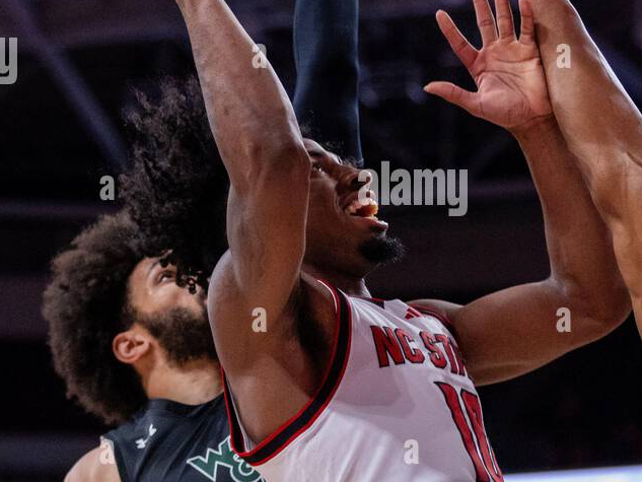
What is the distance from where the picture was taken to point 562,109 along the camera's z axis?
3213mm

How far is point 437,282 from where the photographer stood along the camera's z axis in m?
13.6

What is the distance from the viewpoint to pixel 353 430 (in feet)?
8.28

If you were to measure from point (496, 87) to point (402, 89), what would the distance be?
27.2 feet

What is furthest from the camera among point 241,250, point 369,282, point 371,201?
point 369,282

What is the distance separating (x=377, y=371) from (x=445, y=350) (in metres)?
0.27

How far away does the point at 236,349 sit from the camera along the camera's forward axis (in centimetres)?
250

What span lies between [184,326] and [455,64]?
8192mm

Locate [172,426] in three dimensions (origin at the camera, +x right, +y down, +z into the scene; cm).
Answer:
(-36, 45, 334)

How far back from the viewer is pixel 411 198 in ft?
42.1

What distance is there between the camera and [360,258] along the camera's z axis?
2870 mm

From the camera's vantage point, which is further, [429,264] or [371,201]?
[429,264]

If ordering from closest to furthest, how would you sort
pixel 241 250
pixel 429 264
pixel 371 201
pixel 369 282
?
pixel 241 250, pixel 371 201, pixel 369 282, pixel 429 264

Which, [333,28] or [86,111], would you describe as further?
[86,111]

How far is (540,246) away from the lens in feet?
43.4

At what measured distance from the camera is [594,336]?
3217 millimetres

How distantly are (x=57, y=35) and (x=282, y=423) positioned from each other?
9166mm

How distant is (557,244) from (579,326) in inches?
8.1

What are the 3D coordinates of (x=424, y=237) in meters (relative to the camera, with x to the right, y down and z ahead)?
(1.05, -0.03, 13.70)

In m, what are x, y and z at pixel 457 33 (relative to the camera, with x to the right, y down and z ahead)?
(0.35, -0.53, 3.46)

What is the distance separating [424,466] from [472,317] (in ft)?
2.15

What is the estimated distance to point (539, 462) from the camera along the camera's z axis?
12.4m

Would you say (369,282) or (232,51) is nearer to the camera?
(232,51)
